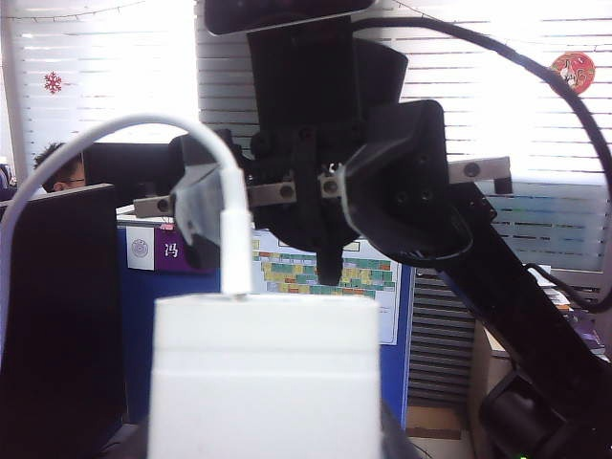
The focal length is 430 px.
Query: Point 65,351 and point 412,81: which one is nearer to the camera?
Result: point 65,351
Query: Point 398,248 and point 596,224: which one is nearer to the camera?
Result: point 398,248
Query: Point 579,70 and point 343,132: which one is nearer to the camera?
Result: point 343,132
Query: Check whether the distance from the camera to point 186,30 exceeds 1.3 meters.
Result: Yes
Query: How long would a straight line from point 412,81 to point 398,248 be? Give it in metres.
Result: 1.40
